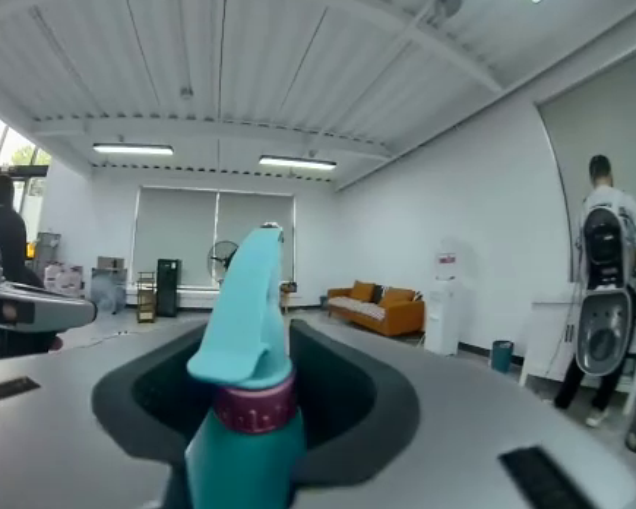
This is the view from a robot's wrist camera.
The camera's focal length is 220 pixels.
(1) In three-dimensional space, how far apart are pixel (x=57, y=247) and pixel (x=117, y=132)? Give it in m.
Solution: It's about 3.10m.
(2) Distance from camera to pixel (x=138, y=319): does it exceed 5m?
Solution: no
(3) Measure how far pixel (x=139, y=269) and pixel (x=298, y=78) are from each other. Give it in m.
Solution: Close to 4.31m.
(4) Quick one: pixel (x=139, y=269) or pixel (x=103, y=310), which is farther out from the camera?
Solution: Pixel (x=139, y=269) is further.
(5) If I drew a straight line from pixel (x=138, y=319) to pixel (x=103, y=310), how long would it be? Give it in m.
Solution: The distance is about 0.85m.
